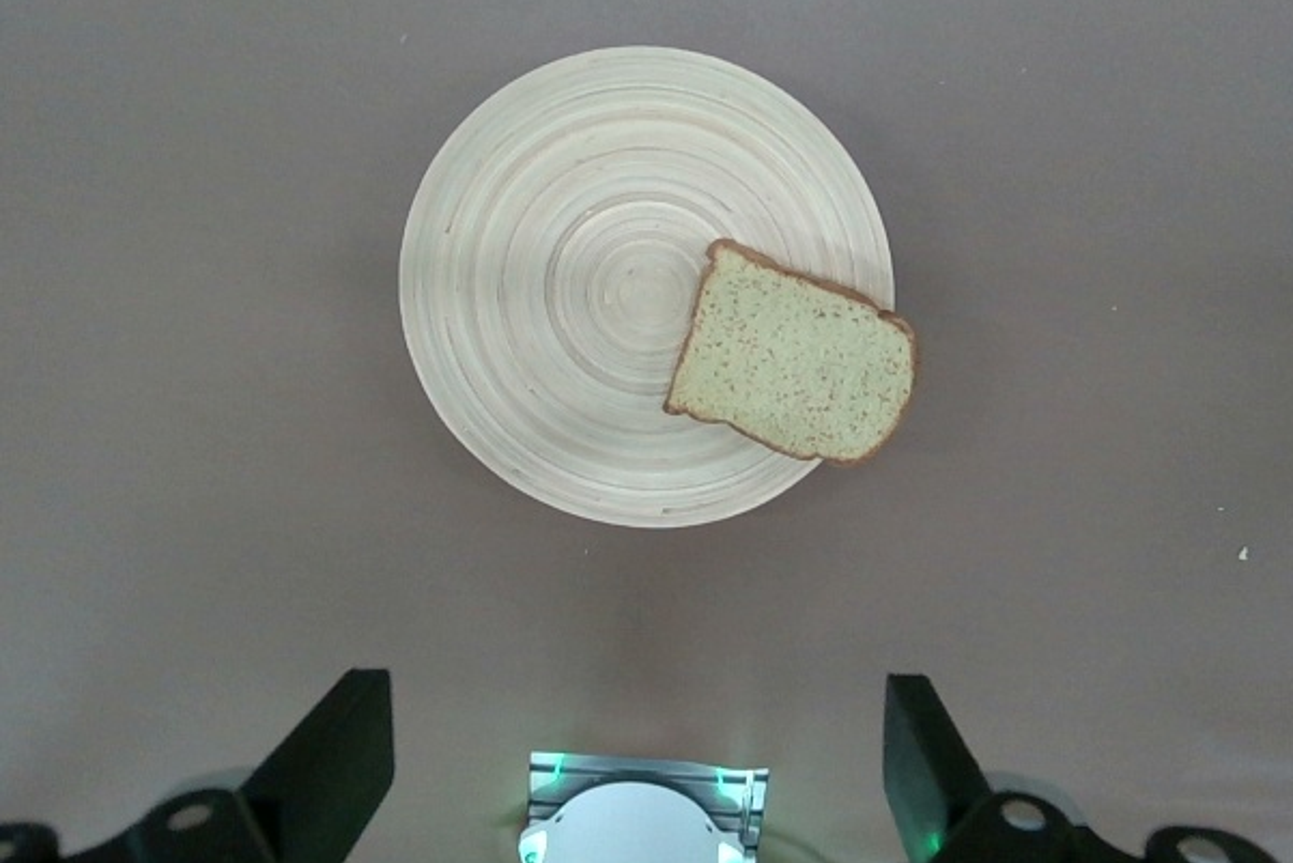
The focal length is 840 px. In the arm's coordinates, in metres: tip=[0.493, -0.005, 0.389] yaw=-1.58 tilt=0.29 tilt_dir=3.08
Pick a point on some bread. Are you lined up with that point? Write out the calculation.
Bread: pixel (792, 384)
Where the gripper would land: (684, 250)
Offset right in the picture ≈ 0.065 m
Offset up in the picture ≈ -0.075 m
Picture right, in the arm's axes = (cos(yaw), sin(yaw)) = (cos(-1.58), sin(-1.58)) = (-0.009, -1.000)
Picture up, in the arm's axes = (-sin(yaw), cos(yaw)) = (1.000, -0.009)
Move = offset right × picture right + offset up × picture up = 0.065 × (-0.009, -1.000) + (-0.075) × (1.000, -0.009) = (-0.076, -0.064) m
Goal = tip + move = (0.493, -0.005) + (-0.076, -0.064) = (0.417, -0.069) m
Length of the move = √((-0.076)² + (-0.064)²) = 0.099 m
Lined up (within 0.02 m)? 0.099 ≥ 0.02, so no
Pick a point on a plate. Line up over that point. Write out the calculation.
Plate: pixel (564, 298)
Where the gripper would land: (684, 250)
Offset right in the picture ≈ -0.077 m
Offset up in the picture ≈ -0.029 m
Picture right, in the arm's axes = (cos(yaw), sin(yaw)) = (cos(-1.58), sin(-1.58)) = (-0.009, -1.000)
Picture up, in the arm's axes = (-sin(yaw), cos(yaw)) = (1.000, -0.009)
Move = offset right × picture right + offset up × picture up = -0.077 × (-0.009, -1.000) + (-0.029) × (1.000, -0.009) = (-0.028, 0.077) m
Goal = tip + move = (0.493, -0.005) + (-0.028, 0.077) = (0.465, 0.072) m
Length of the move = √((-0.028)² + 0.077²) = 0.082 m
Lined up to begin with (within 0.02 m)? 0.082 ≥ 0.02, so no
